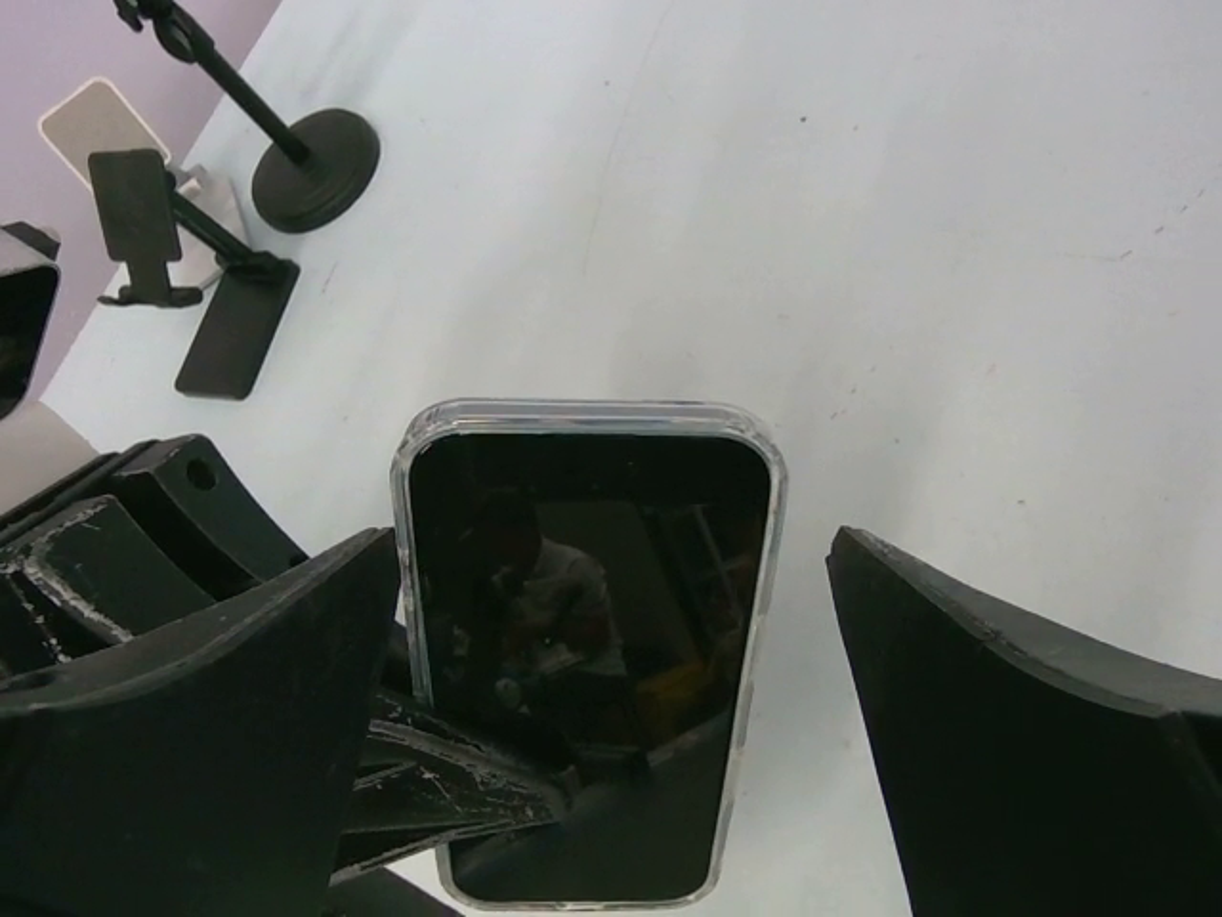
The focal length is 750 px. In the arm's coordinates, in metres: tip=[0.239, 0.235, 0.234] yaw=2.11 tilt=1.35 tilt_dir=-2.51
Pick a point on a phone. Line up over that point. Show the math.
Phone: at (611, 652)
Going straight down, the gripper lands at: (638, 568)
Error right in the picture ≈ -0.012 m
Error up in the picture ≈ -0.014 m
Picture right, in the arm's axes = (cos(yaw), sin(yaw)) = (cos(2.11), sin(2.11)) = (-0.513, 0.858)
Picture up, in the arm's axes = (-sin(yaw), cos(yaw)) = (-0.858, -0.513)
Move = error right * picture right + error up * picture up = -0.012 * (-0.513, 0.858) + (-0.014) * (-0.858, -0.513) = (0.018, -0.003) m
Goal = tip + move = (0.239, 0.235) + (0.018, -0.003) = (0.257, 0.232) m
Length of the move = sqrt(0.018^2 + (-0.003)^2) = 0.018 m
Already lined up (within 0.02 m)? 0.018 < 0.02, so yes
